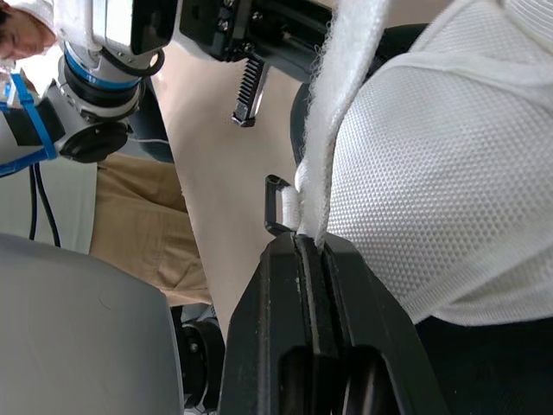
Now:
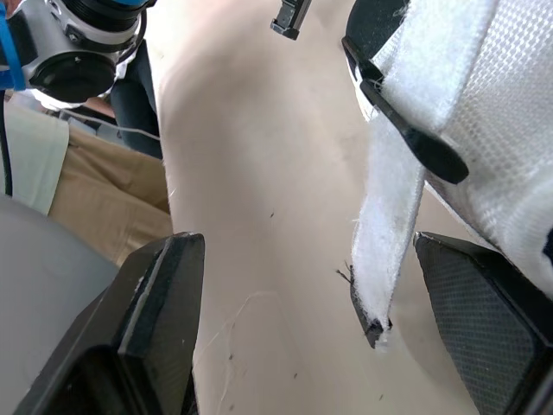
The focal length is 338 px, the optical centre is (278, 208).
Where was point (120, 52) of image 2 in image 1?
[125, 113]
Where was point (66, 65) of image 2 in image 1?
[88, 137]
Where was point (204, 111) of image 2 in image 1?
[203, 158]
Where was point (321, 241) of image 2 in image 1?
hidden
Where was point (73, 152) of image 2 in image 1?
[104, 174]
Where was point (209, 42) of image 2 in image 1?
[198, 88]
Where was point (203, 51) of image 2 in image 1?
[194, 96]
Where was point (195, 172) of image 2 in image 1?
[203, 215]
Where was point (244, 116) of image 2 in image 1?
[233, 167]
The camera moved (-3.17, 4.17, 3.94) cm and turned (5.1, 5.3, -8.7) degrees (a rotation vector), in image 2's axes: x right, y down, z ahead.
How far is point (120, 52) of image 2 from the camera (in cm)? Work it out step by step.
In image 1: (125, 113)
Lens distortion: small
Corrected for the turn = (125, 113) rotated by (-5.1, -5.3, 8.7) degrees = (105, 116)
Shift in y = 116 - 52 = 64 px
Pixels from centre = 116 - 208 = -92 px
Depth = (focal length * move down - pixels from centre * move ahead) / shift = (338 * 4.17 - (-92) * 3.94) / 64 = (1409.46 - (-362.48)) / 64 = 1771.94 / 64 = 27.7 cm
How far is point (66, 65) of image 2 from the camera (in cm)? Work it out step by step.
In image 1: (88, 137)
Lens distortion: small
Corrected for the turn = (88, 137) rotated by (-5.1, -5.3, 8.7) degrees = (60, 133)
Shift in y = 133 - 65 = 68 px
Pixels from centre = 133 - 208 = -75 px
Depth = (focal length * move down - pixels from centre * move ahead) / shift = (338 * 4.17 - (-75) * 3.94) / 68 = (1409.46 - (-295.5)) / 68 = 1704.96 / 68 = 25.1 cm
